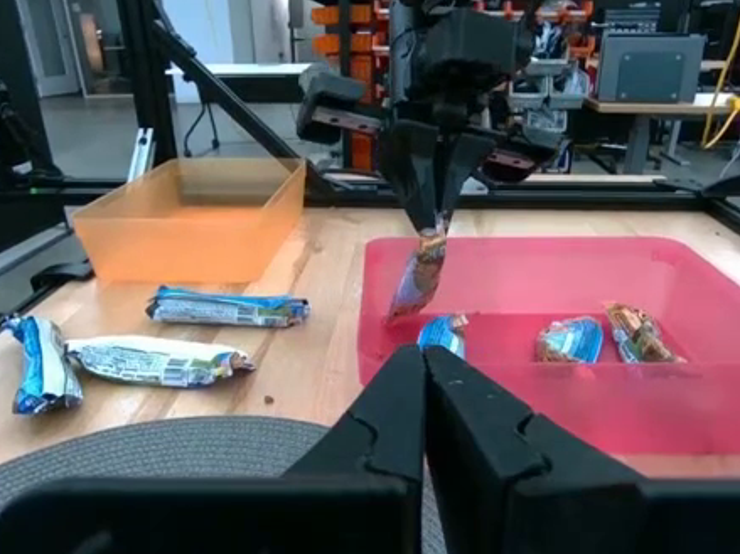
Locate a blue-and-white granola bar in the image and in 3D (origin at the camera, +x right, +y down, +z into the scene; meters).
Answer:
(420,278), at (0.034, 0.001, 0.368)

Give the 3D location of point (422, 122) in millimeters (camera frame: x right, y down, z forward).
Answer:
(34, -102, 358)

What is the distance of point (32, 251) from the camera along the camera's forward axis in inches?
116.16

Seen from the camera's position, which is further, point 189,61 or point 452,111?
point 189,61

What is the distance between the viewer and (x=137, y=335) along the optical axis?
439 mm

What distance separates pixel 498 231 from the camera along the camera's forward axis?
25.62 inches

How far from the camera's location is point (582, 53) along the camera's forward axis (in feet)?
6.869

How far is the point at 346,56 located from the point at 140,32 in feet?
6.461

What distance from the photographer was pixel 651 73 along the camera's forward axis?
2072 mm

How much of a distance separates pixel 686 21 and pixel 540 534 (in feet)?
14.902

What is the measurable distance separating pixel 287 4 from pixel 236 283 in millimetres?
4659

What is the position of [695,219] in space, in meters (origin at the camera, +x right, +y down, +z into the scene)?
(0.408, -0.072, 0.678)

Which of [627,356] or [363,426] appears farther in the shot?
[627,356]

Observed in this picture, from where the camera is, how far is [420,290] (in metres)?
0.375

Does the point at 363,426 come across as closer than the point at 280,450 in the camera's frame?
Yes

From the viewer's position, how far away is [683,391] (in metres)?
0.287

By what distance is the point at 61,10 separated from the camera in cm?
429.7

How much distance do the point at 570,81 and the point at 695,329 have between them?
6.457 ft
